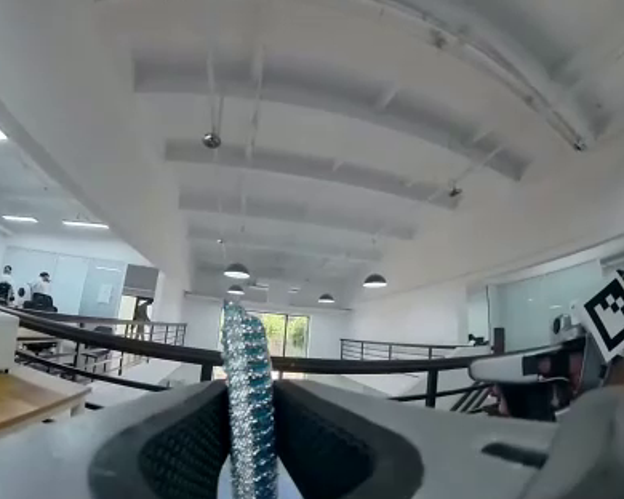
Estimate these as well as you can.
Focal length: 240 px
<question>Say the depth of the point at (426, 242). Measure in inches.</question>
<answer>About 238.5 in.</answer>
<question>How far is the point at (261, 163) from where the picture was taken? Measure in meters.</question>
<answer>About 3.848 m.</answer>
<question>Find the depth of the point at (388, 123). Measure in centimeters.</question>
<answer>About 303.0 cm.</answer>
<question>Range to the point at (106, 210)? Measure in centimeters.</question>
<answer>About 205.7 cm.</answer>
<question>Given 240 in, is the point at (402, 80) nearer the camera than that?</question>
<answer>Yes.</answer>
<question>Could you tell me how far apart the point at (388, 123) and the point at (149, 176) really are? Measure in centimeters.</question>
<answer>About 347.3 cm.</answer>
